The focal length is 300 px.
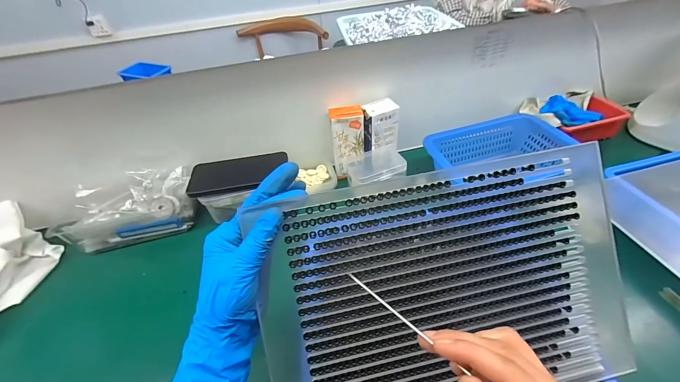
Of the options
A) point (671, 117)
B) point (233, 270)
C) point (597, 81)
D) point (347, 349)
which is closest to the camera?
point (233, 270)

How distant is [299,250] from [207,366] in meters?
0.11

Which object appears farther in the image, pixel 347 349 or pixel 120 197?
pixel 120 197

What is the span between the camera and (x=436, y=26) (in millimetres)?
805

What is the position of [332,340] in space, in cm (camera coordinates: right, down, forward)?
(-0.7, 12.9, 25.6)

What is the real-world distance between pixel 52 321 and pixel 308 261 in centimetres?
43.8

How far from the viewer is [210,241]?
0.25 metres

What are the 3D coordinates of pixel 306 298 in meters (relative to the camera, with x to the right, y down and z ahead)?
(-0.028, 0.091, 0.253)

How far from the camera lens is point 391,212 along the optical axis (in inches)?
10.25

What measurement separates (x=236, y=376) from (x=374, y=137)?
397 millimetres

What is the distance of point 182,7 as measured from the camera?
1.67 metres

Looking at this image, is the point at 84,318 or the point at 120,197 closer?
the point at 84,318

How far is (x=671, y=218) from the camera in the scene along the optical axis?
1.218ft

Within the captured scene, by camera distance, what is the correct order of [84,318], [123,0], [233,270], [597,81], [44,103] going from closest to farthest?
1. [233,270]
2. [84,318]
3. [44,103]
4. [597,81]
5. [123,0]

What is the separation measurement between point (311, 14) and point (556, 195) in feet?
6.08

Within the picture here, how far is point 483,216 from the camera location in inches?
10.61

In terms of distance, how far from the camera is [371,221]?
258mm

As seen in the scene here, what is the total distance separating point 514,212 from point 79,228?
1.889ft

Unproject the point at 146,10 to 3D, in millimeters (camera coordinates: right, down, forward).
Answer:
(-1038, -967, 1595)

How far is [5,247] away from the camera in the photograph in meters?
0.45

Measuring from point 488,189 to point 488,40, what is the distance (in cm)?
36.5

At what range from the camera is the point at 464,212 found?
0.876 ft

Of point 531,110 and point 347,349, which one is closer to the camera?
point 347,349
